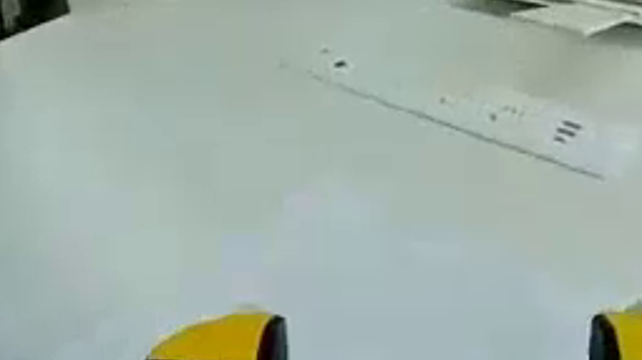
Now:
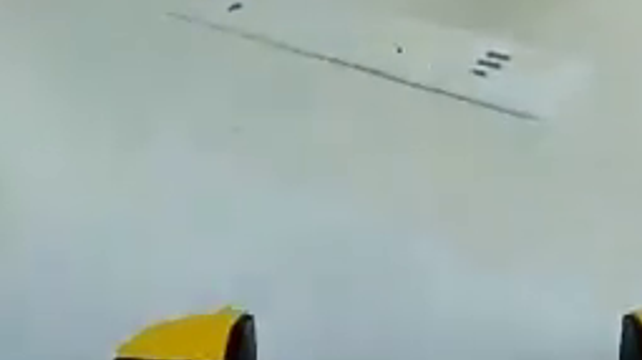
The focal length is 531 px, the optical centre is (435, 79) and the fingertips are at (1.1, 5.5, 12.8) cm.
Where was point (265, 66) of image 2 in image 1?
[348, 118]
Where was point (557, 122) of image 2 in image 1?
[617, 181]
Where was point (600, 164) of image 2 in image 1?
out of view
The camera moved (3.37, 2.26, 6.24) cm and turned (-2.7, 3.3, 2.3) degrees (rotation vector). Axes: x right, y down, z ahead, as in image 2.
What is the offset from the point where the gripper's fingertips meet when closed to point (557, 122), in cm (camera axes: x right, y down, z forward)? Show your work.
In image 1: (617, 181)
Lens distortion: too large to triangulate
Depth by eye ≈ 22.2 cm
Right of the camera = (x − centre x) × depth ÷ focal length = (557 − 435) × 22.2 ÷ 531 = 5.1 cm
Down from the camera = (y − centre y) × depth ÷ focal length = (122 − 79) × 22.2 ÷ 531 = 1.8 cm
Offset = (right, down, depth) − fingertips = (5.1, 1.8, 22.2) − (1.1, 5.5, 12.8) = (4.0, -3.7, 9.4) cm
If I closed now, would that point be between the fingertips? no
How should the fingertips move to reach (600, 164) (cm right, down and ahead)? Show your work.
In image 1: out of view, so can't triangulate
Depth by eye ≈ 19.5 cm
Right of the camera ≈ 6.3 cm
Down from the camera ≈ 3.3 cm
Offset = (right, down, depth) − fingertips = (6.3, 3.3, 19.5) − (1.1, 5.5, 12.8) = (5.2, -2.2, 6.7) cm
If I closed now, would that point be between the fingertips? no
